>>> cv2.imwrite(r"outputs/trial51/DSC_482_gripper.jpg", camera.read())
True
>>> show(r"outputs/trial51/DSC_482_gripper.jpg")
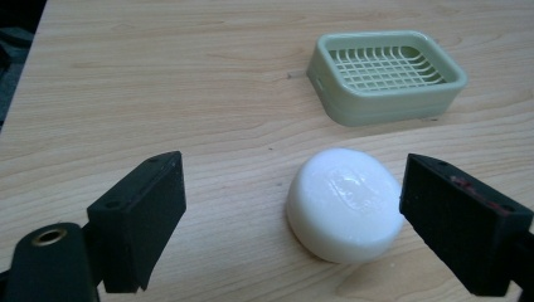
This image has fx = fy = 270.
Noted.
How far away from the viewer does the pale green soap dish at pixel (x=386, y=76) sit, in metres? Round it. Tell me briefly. 0.25 m, roughly.
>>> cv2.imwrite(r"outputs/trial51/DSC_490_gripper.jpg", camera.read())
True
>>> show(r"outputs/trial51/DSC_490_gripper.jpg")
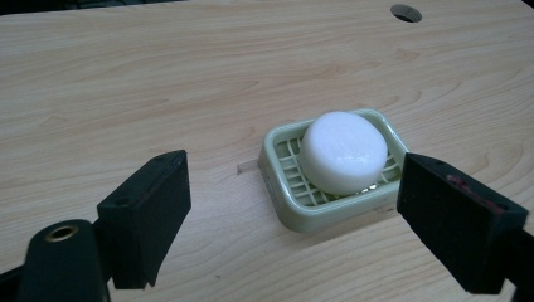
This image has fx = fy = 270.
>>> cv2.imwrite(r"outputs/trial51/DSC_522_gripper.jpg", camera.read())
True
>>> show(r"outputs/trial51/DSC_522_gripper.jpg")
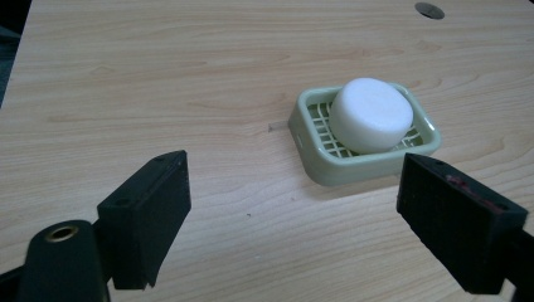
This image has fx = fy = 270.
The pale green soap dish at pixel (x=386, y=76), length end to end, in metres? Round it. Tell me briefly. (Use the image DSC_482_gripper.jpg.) 0.13 m.
